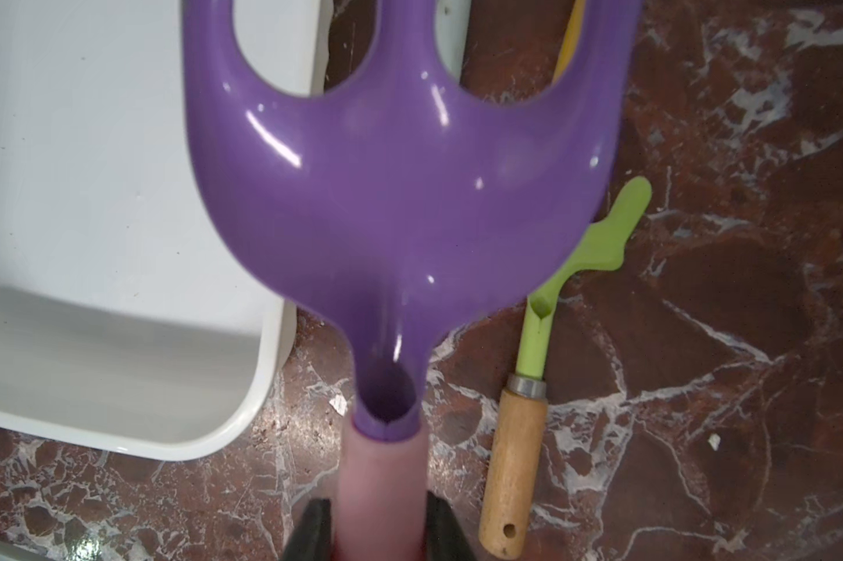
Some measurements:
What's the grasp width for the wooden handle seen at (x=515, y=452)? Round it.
2 cm

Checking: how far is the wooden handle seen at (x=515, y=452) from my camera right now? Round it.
20 cm

